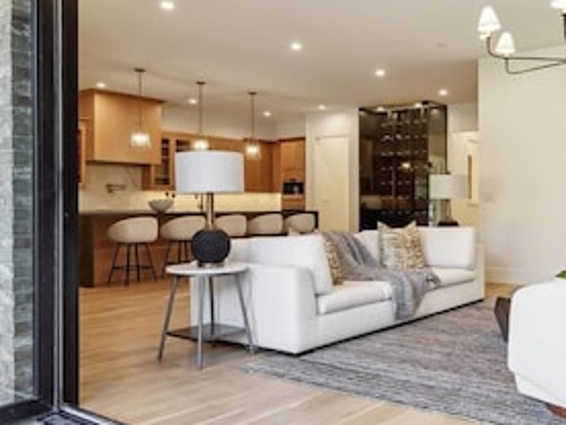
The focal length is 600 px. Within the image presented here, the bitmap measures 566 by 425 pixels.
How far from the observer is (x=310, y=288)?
3999mm

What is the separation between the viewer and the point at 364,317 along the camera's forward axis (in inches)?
173

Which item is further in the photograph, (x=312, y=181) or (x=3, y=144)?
(x=312, y=181)

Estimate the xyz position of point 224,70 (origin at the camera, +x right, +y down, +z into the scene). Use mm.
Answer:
(-672, -1812, 8095)

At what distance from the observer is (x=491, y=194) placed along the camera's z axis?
23.0 feet

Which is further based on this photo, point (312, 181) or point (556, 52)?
point (312, 181)

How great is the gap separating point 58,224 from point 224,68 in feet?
17.6

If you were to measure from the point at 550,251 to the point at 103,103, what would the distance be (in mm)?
6744

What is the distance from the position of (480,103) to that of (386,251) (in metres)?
2.88

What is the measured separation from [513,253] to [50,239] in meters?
5.38

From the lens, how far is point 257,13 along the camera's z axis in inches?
223

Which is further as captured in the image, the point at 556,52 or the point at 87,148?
the point at 87,148

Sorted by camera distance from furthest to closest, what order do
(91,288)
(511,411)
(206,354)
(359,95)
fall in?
(359,95) → (91,288) → (206,354) → (511,411)

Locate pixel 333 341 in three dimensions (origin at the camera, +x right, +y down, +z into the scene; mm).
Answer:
(372, 903, 4176)

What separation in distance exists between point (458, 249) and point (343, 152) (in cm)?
564

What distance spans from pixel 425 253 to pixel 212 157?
2.59 meters

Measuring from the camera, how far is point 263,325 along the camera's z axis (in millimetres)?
4095

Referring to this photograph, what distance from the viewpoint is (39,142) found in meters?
2.94

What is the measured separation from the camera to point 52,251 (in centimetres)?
296

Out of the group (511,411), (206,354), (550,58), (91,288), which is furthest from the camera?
(91,288)

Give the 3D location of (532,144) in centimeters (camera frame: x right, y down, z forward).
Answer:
(292, -79, 660)

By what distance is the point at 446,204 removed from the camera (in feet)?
29.2

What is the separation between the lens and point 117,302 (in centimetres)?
645
